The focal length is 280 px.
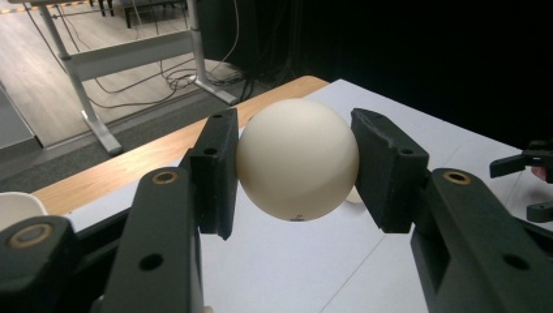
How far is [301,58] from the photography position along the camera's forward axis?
1681 millimetres

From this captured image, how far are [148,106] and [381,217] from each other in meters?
2.085

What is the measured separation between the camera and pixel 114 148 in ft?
4.918

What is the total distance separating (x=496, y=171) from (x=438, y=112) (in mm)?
909

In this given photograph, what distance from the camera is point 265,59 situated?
76.94 inches

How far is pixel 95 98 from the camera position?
1.986 meters

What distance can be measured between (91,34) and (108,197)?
11.434 feet

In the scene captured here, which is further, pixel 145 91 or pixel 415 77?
pixel 145 91

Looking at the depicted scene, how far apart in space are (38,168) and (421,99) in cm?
187.4

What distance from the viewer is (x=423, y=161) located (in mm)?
81

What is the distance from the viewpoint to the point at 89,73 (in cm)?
158.3

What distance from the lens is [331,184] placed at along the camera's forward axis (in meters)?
0.099

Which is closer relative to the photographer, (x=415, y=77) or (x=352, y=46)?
(x=415, y=77)

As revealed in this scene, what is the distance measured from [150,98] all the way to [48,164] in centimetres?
77.7

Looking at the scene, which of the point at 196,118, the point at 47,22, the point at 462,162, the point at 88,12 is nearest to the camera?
the point at 462,162

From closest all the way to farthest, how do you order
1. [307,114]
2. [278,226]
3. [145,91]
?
[307,114], [278,226], [145,91]

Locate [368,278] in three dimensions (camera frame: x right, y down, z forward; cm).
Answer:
(10.0, 13.2, 30.5)

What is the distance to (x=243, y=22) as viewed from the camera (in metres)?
1.870

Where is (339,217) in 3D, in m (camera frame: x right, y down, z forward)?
(0.083, 0.079, 0.368)

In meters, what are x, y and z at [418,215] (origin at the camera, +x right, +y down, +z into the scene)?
(0.041, 0.017, 0.082)

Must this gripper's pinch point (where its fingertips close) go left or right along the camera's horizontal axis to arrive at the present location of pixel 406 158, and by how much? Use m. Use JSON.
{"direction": "right", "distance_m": 0.032}

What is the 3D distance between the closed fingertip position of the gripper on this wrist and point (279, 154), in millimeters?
11

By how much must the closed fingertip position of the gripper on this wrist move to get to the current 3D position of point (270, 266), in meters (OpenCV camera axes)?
(-0.011, 0.126, 0.203)

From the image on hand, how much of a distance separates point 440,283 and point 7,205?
0.847ft

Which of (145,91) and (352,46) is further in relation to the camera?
(145,91)

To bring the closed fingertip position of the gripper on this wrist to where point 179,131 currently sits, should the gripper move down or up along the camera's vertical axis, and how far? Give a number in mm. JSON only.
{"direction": "up", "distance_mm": 45}

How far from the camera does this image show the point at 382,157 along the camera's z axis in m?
0.088
